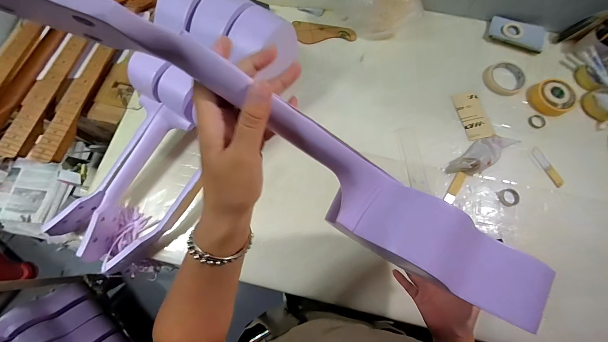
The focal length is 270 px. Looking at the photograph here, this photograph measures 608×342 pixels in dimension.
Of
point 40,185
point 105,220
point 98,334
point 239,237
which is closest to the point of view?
point 239,237

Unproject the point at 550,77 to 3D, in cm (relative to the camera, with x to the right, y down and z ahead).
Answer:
(55.8, -21.2, 61.8)

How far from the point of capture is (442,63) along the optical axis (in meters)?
0.705

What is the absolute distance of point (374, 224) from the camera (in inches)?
10.67

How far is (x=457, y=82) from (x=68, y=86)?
3.209 ft

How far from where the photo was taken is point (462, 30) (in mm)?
698

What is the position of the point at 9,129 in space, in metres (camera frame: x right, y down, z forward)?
(-0.700, -0.098, 0.650)

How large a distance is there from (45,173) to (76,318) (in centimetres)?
50.0

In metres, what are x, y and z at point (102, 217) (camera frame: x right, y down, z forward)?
(-0.393, 0.090, 0.531)

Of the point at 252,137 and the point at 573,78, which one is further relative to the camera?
the point at 573,78

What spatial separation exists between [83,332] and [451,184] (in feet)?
4.000

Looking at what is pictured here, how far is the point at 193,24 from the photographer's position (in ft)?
1.669

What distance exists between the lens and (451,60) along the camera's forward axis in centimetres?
70.5

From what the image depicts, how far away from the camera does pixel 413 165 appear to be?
61.8 centimetres

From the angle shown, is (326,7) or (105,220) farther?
(326,7)

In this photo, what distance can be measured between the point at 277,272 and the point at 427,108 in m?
0.507

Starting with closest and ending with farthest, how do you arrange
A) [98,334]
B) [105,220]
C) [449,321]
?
[449,321], [105,220], [98,334]

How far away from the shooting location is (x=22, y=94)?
2.253ft

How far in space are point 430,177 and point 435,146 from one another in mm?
82

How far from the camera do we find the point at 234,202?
20.1 cm

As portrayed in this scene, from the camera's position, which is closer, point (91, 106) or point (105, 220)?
point (105, 220)

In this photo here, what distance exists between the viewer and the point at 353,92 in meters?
0.667

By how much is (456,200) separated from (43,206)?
3.650 feet
